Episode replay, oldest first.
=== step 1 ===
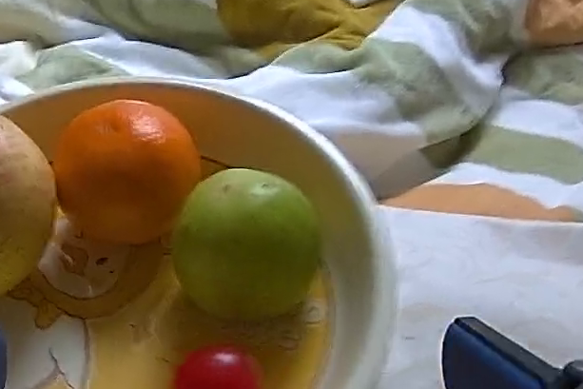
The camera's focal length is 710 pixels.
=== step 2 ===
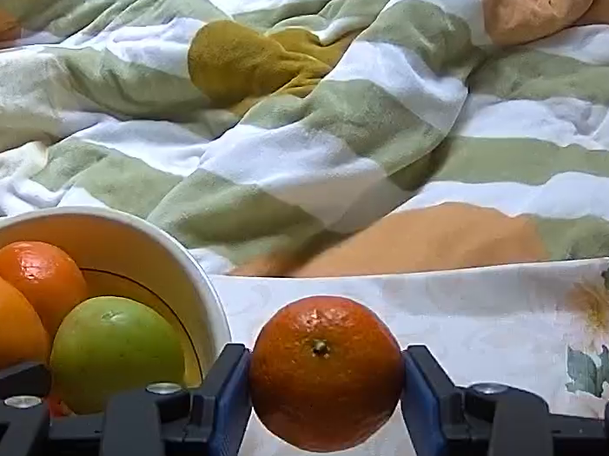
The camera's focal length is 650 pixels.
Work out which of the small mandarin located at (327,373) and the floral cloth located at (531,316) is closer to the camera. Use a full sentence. Of the small mandarin located at (327,373) and the floral cloth located at (531,316), the lower depth value goes to the small mandarin.
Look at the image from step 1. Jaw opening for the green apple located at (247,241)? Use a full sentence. To grasp the green apple located at (247,241), the gripper must open about 0.051 m.
